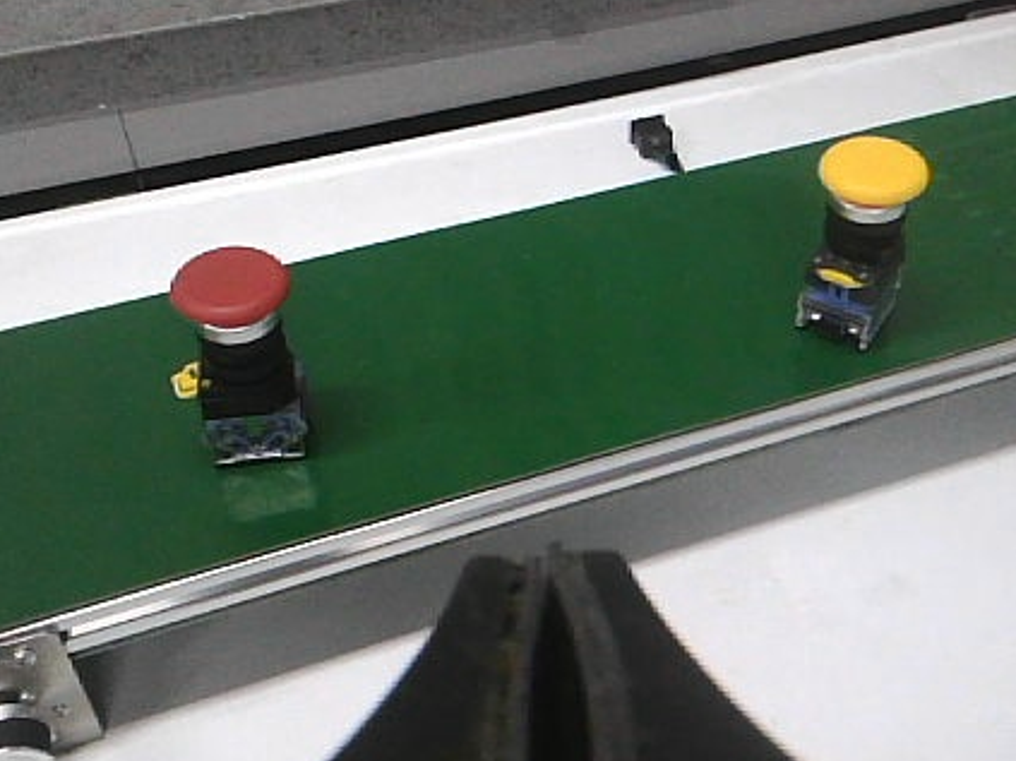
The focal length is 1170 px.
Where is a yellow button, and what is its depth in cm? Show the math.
Location: (868, 169)
Endpoints: (820, 172), (928, 172)
Apparent size = 928 - 820 = 108 px
Real size ≈ 3.7 cm
Distance from the camera = focal length * real size / apparent size = 1170 * 3.7 / 108 = 40.1 cm
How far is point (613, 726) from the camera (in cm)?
8.4
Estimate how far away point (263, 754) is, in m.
0.419
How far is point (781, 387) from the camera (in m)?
0.447
